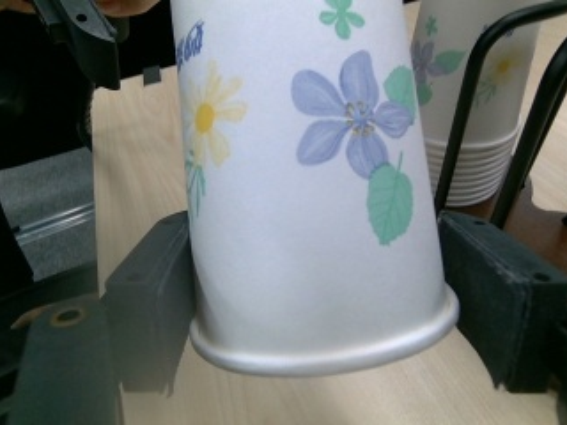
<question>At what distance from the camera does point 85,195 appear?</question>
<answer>137.3 cm</answer>
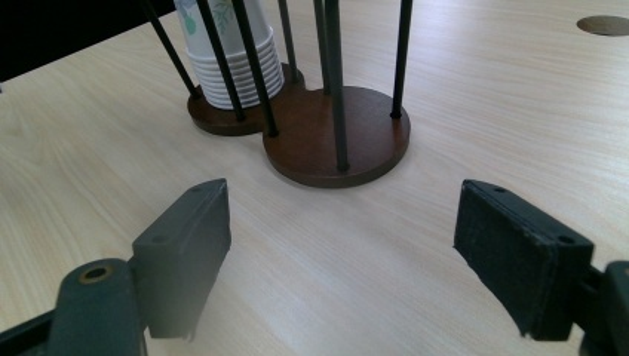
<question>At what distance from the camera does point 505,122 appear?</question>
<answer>23.2 cm</answer>
